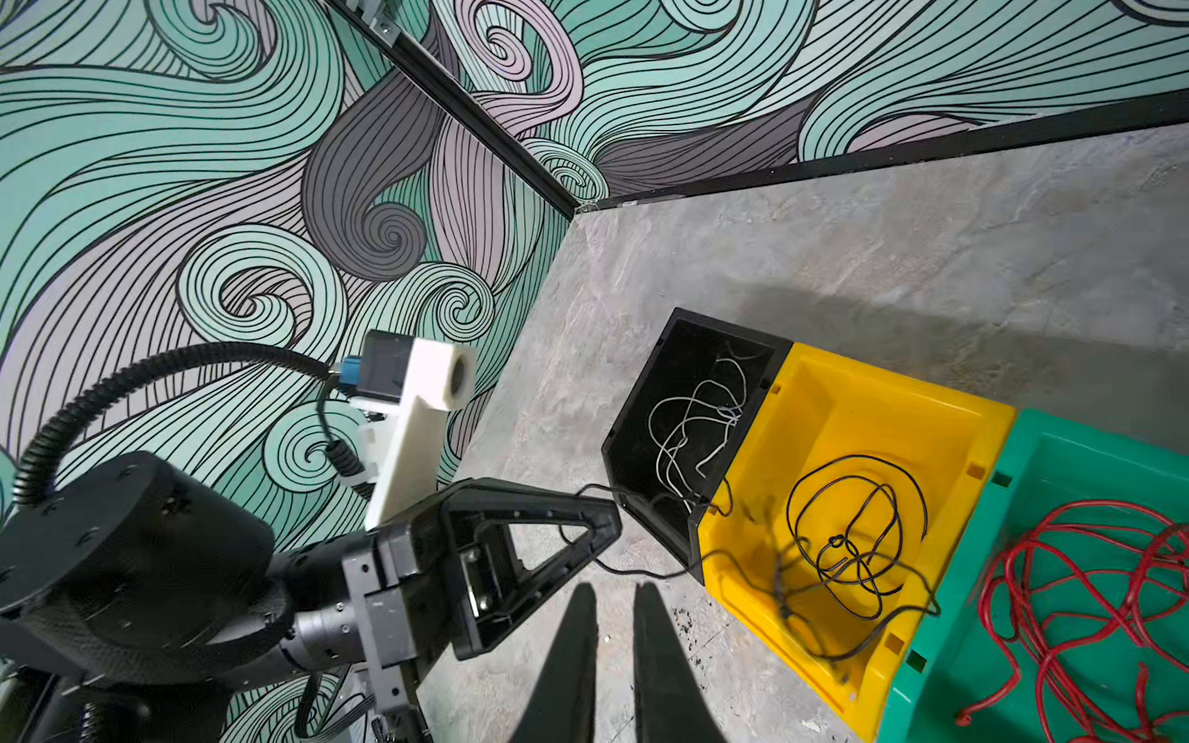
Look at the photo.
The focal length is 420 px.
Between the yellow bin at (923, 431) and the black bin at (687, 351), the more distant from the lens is the black bin.
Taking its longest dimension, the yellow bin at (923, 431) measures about 181 mm.
